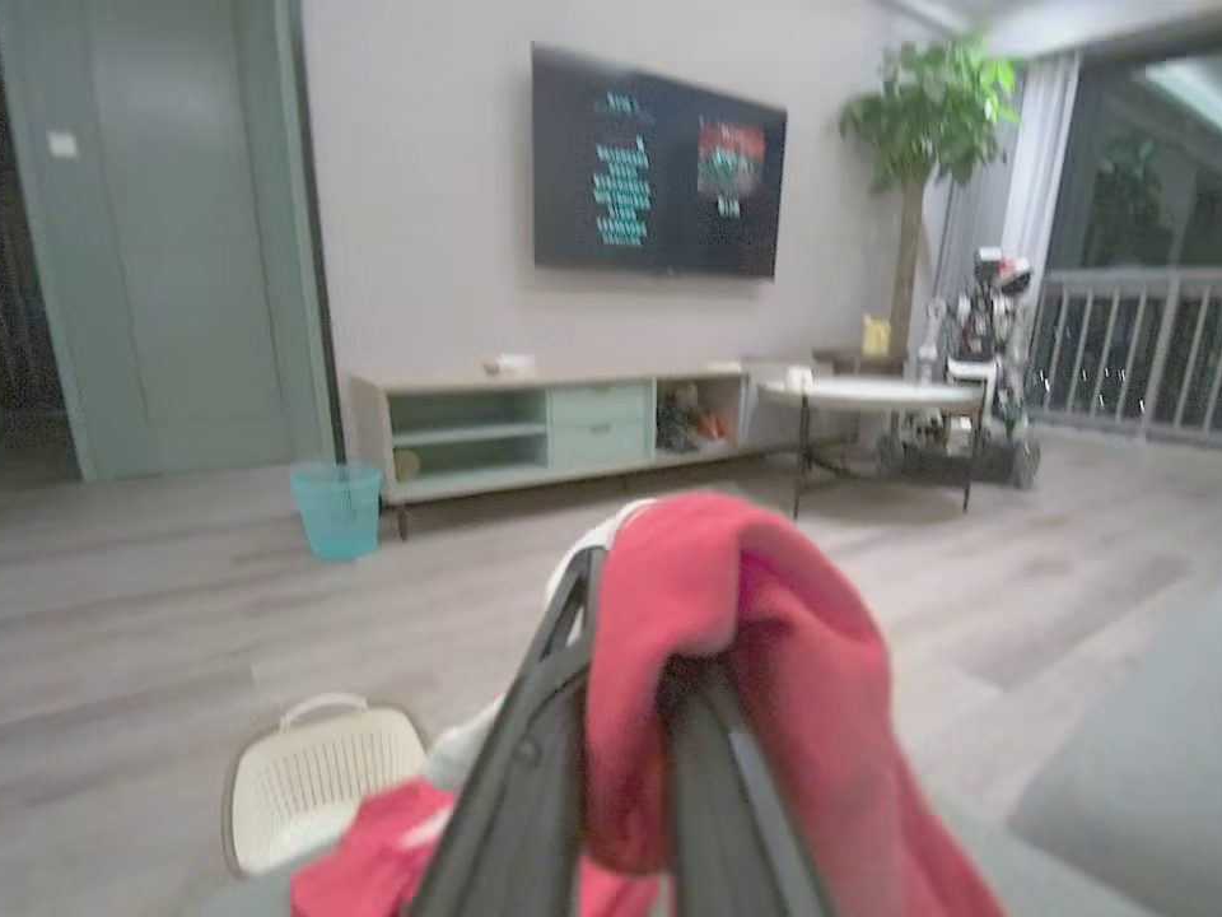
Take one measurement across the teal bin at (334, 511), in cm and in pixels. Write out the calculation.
Actual size ~ 22.3 cm
Opposite edges: (299, 511), (378, 511)
Apparent size = 378 - 299 = 79 px
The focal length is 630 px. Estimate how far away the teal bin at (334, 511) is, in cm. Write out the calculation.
Distance from the camera = focal length * actual size / apparent size = 630 * 22.3 / 79 = 177.8 cm
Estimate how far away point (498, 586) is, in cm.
170.5
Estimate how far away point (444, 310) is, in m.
2.25
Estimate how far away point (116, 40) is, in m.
2.39
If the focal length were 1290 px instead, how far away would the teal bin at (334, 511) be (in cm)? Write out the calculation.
Distance from the camera = focal length * actual size / apparent size = 1290 * 22.3 / 79 = 364.1 cm
